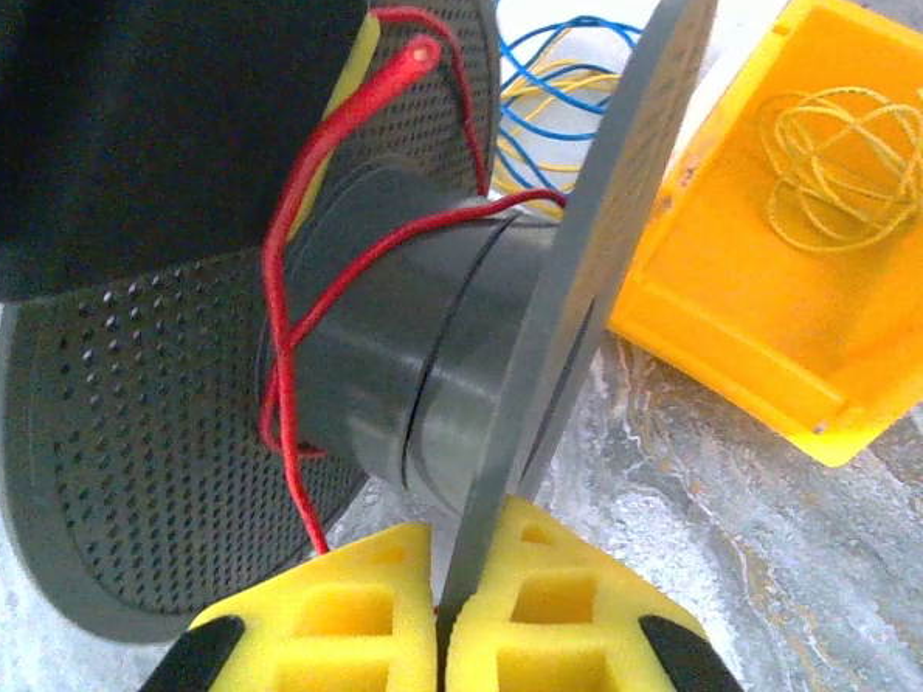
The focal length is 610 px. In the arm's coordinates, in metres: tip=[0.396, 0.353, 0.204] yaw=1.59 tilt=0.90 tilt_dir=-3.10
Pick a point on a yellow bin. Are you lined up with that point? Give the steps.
Yellow bin: pixel (807, 339)
Where the gripper would land if lowered straight down: (452, 594)
Error right in the image: about 0.176 m
Error up in the image: about 0.109 m
Image right, in the arm's axes = (cos(yaw), sin(yaw)) = (cos(1.59), sin(1.59)) = (-0.019, 1.000)
Image up, in the arm's axes = (-sin(yaw), cos(yaw)) = (-1.000, -0.019)
Move = error right * image right + error up * image up = 0.176 * (-0.019, 1.000) + 0.109 * (-1.000, -0.019) = (-0.112, 0.174) m
New position = tip + move = (0.396, 0.353) + (-0.112, 0.174) = (0.284, 0.527) m
Distance to move = sqrt((-0.112)^2 + 0.174^2) = 0.207 m
Lined up (within 0.02 m)? 0.207 >= 0.02, so no
